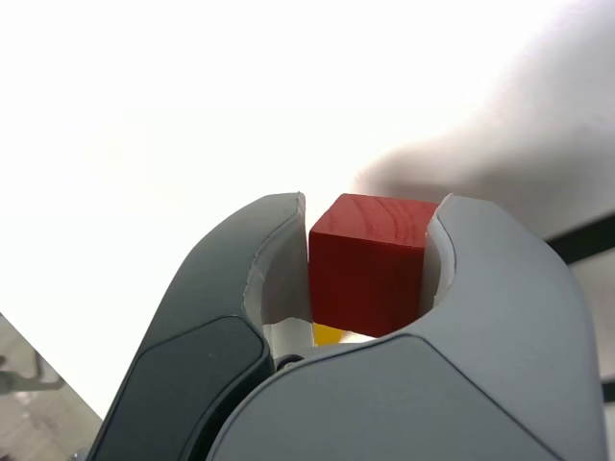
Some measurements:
i need the depth for point (x=356, y=275)
[m] Digits only.
Answer: 0.123
Which is the more distant of point (x=590, y=90) and point (x=395, y=150)?
Answer: point (x=395, y=150)
If I'm looking through this camera, how far away is point (x=512, y=134) in m? Digits only.
Answer: 0.166
Need the camera-distance difference: point (x=127, y=357) minus point (x=82, y=123). [m] Digits only.
Answer: 0.116
Distance of point (x=36, y=131) from the lens in m? Digits only.
Answer: 0.279
How far does point (x=82, y=123) sit from point (x=36, y=131) in m? Digits only.
Answer: 0.052
